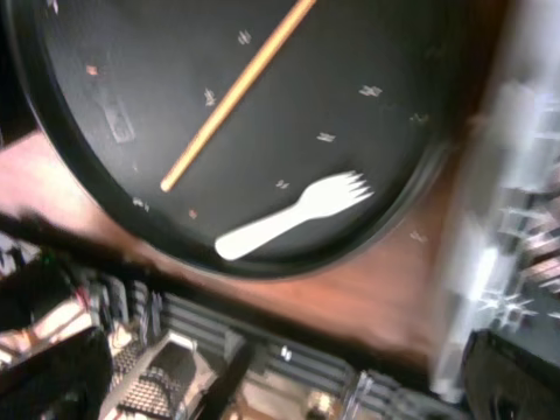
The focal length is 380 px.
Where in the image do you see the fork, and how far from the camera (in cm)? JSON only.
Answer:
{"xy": [294, 215], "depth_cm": 32.0}

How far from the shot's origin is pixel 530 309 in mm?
276

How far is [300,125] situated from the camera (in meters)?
0.285

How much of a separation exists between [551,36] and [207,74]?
22.2cm

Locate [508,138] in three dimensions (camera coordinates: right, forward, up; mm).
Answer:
(104, 169, 33)

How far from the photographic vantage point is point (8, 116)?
358mm

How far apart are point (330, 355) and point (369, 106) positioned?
0.782ft

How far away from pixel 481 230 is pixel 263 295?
251mm

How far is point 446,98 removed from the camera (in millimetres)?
240

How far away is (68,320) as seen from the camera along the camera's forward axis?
48.9 cm

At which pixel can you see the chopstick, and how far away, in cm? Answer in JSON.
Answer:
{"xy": [233, 86], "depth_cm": 29.1}

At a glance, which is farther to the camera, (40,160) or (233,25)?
(40,160)

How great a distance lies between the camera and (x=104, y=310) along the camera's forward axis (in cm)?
45.0

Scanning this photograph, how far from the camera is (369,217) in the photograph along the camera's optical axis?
29.4 centimetres

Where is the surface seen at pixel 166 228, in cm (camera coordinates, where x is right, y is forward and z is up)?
(-11.4, 38.4, -1.8)

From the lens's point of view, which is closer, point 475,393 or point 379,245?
point 475,393

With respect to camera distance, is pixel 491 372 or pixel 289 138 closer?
pixel 491 372

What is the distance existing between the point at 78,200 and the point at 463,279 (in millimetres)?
395

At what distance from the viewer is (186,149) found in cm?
33.4
